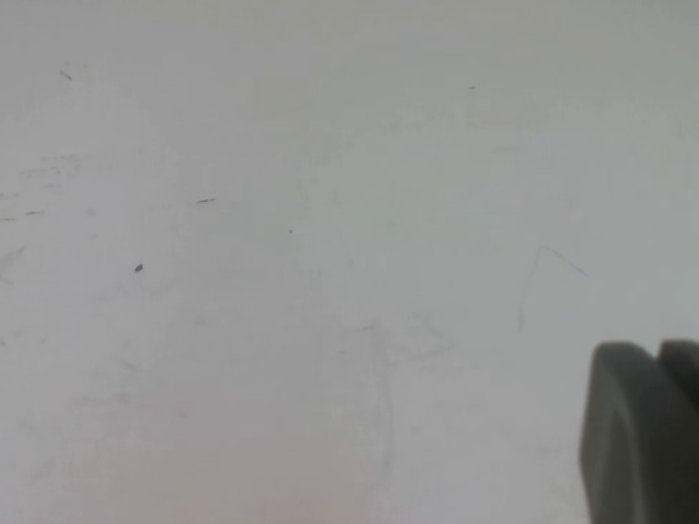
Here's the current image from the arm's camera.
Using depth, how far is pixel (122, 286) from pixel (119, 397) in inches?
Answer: 2.4 in
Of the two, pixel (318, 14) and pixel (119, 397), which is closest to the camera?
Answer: pixel (119, 397)
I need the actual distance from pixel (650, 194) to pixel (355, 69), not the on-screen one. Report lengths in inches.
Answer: 7.1 in
